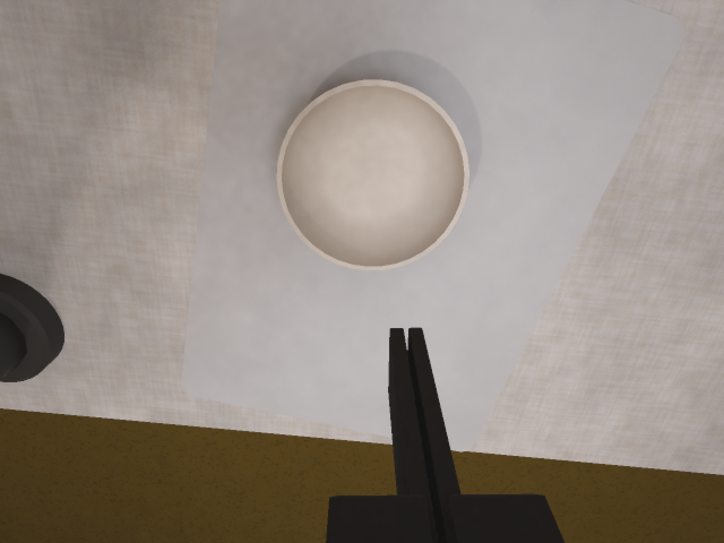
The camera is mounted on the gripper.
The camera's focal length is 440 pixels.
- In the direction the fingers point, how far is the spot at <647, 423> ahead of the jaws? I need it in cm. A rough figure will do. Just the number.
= 20
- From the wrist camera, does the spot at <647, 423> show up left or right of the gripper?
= right
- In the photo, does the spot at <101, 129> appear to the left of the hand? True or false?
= True.
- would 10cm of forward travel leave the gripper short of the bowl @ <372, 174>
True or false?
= True.
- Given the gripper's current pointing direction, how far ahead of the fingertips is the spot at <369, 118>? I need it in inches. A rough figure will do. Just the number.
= 8
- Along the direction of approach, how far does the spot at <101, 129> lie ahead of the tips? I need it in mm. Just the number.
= 207
